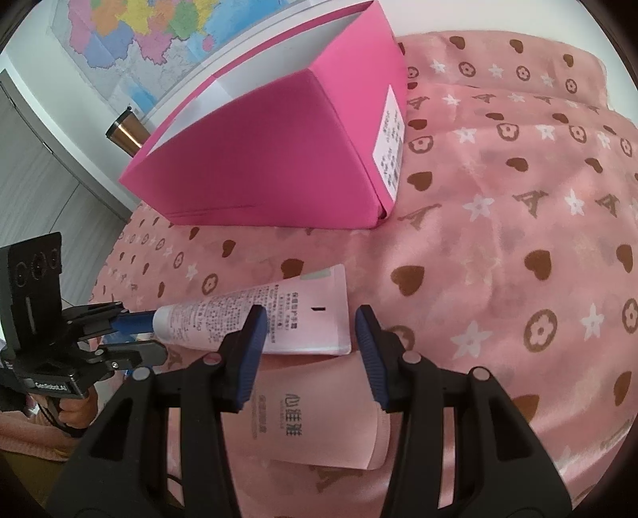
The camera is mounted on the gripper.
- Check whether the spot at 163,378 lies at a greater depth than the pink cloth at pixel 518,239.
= no
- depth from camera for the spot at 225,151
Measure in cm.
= 12.4
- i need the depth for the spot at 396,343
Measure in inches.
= 3.3
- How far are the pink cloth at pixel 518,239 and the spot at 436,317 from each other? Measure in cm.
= 6.6
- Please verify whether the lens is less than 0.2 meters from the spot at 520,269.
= yes
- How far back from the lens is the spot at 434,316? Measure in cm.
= 10.5
